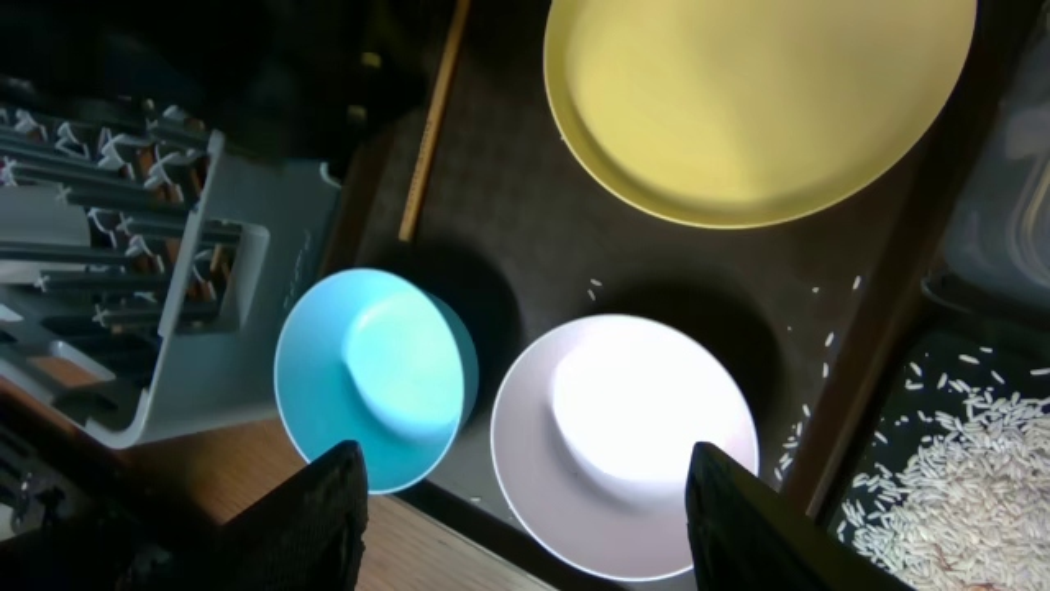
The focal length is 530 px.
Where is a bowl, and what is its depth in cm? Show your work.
Position in the image: (617, 393)
Opposite edges: (546, 548), (688, 338)
Size in the image = sqrt((688 - 546)^2 + (548 - 338)^2) = 254 px
Actual size ≈ 12.1 cm
Depth = focal length * actual size / size in the image = 530 * 12.1 / 254 = 25.2 cm
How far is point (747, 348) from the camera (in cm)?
26.3
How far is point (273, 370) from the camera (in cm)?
33.3
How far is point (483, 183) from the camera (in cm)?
30.9
